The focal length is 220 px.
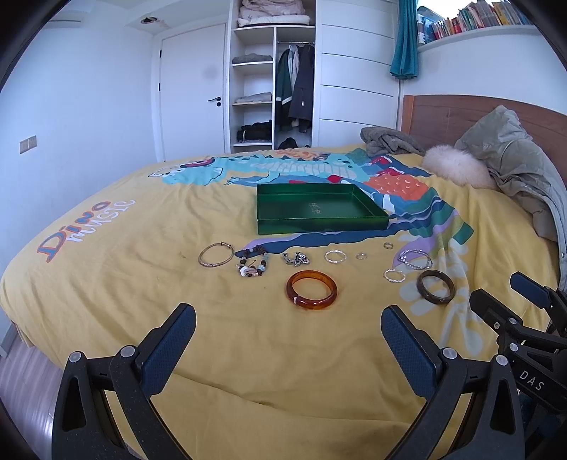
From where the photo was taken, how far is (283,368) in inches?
8.75

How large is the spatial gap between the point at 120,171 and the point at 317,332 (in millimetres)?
2375

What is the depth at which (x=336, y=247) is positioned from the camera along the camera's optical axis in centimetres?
42.0

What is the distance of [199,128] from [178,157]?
1.523ft

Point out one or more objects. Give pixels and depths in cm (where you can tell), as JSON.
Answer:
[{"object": "twisted silver ring", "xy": [335, 256]}, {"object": "yellow bedspread", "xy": [117, 283], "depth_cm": 29.5}, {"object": "amber bangle", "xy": [312, 290]}, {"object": "green tray", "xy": [319, 225], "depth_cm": 45.3}, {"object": "thin gold bangle", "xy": [216, 254]}, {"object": "dark brown bangle", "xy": [436, 287]}]

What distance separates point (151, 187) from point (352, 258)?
78.2 cm

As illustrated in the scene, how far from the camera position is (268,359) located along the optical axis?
0.760ft

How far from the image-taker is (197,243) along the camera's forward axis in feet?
1.395

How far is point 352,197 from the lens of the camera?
63.7 cm

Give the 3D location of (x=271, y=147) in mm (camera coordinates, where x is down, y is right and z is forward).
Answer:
(-858, -156, 1856)

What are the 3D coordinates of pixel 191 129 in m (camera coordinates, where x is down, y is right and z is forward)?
(-1.291, -1.124, 2.107)

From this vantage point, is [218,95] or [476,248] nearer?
[476,248]

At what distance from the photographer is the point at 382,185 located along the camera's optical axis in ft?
2.296

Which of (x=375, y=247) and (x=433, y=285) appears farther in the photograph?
(x=375, y=247)

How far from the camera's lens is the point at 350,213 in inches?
21.38

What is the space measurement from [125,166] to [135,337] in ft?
7.504

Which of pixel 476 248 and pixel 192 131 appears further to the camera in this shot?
pixel 192 131

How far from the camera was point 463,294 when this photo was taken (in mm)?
271
